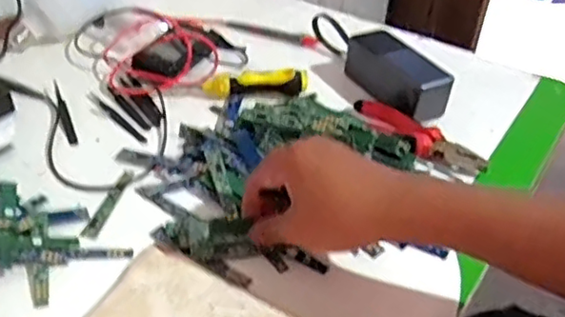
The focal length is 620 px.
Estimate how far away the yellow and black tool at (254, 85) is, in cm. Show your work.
Edges: (201, 86), (308, 81)
Physical size across the line of sight ≈ 12.1 cm
Apparent size = sqrt((308 - 201)^2 + (86 - 81)^2) = 107 px
Distance from the camera = focal length * physical size / apparent size = 620 * 12.1 / 107 = 70.1 cm
